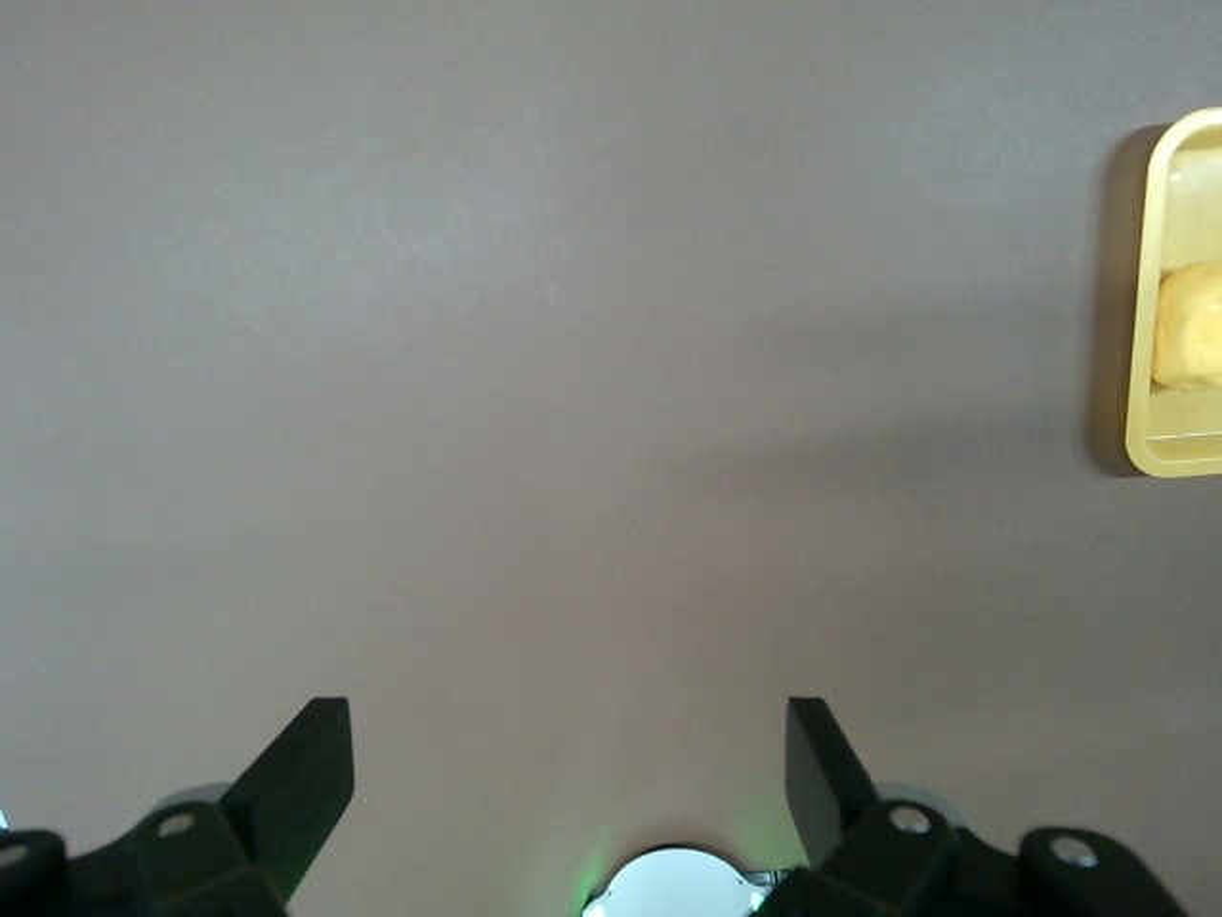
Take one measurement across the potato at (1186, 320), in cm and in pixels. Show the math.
Actual size ≈ 8.7 cm
Opposite edges: (1186, 268), (1186, 388)
Apparent size = 388 − 268 = 120 px
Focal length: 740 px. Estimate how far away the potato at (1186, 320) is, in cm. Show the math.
Distance from the camera = focal length × actual size ÷ apparent size = 740 × 8.7 ÷ 120 = 53.6 cm
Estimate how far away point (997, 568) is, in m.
0.612
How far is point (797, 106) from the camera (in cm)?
53.6
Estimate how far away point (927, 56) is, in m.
0.523
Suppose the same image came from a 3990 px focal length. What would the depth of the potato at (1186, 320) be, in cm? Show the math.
Distance from the camera = focal length × actual size ÷ apparent size = 3990 × 8.7 ÷ 120 = 289.3 cm
